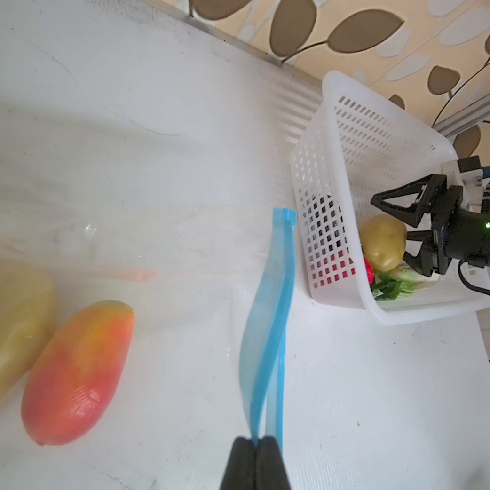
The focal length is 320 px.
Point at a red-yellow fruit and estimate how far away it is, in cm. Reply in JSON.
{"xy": [76, 371], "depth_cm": 18.7}
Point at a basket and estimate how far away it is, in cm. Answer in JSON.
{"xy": [365, 148], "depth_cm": 46.7}
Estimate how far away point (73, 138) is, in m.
0.266
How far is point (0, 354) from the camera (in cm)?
18.6
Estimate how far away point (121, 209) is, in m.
0.278
